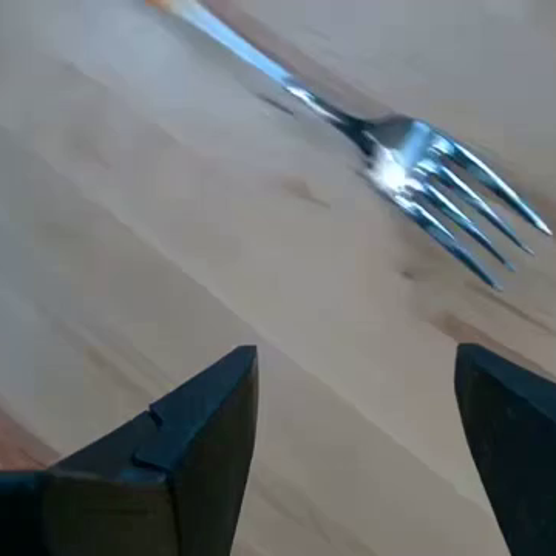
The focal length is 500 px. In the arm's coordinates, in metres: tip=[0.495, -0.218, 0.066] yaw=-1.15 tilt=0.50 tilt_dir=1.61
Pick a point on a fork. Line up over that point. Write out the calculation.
Fork: at (414, 155)
Spot straight below the gripper: (434, 304)
Gap right in the image ≈ -0.007 m
Gap up in the image ≈ 0.047 m
Image right, in the arm's axes = (cos(yaw), sin(yaw)) = (cos(-1.15), sin(-1.15)) = (0.408, -0.913)
Image up, in the arm's axes = (-sin(yaw), cos(yaw)) = (0.913, 0.408)
Move = gap right · image right + gap up · image up = -0.007 · (0.408, -0.913) + 0.047 · (0.913, 0.408) = (0.040, 0.026) m
New position = tip + move = (0.495, -0.218) + (0.040, 0.026) = (0.535, -0.192) m
Distance to move = √(0.040² + 0.026²) = 0.048 m
Already lined up (within 0.02 m)? 0.048 ≥ 0.02, so no
